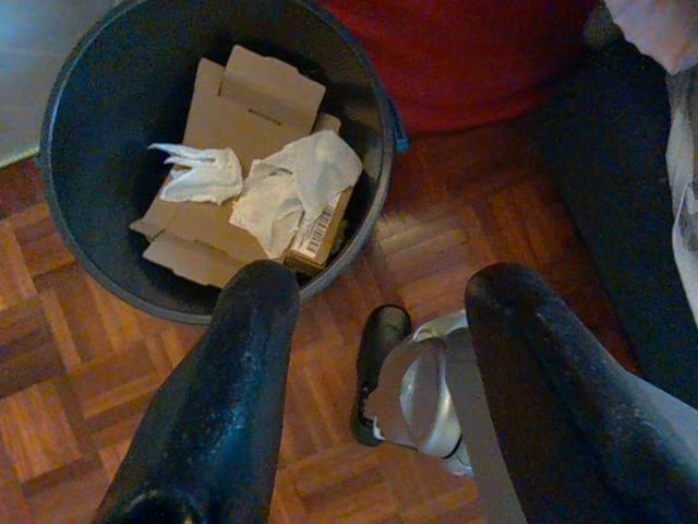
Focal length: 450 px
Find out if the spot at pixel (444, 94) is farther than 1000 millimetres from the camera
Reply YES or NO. NO.
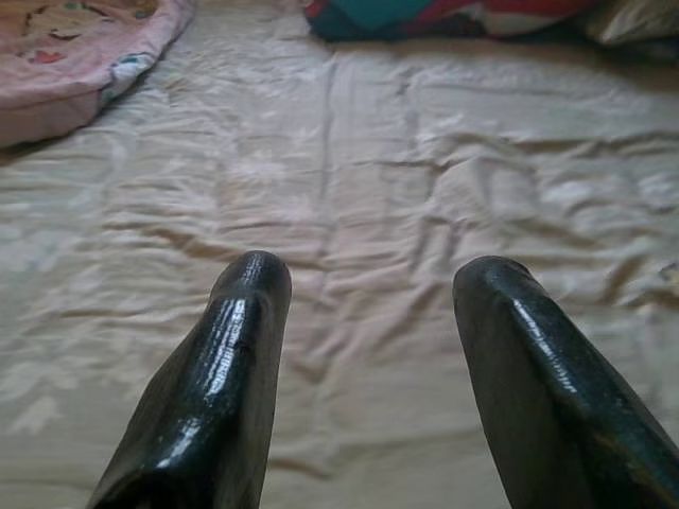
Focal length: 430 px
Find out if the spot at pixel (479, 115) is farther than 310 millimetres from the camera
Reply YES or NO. YES.
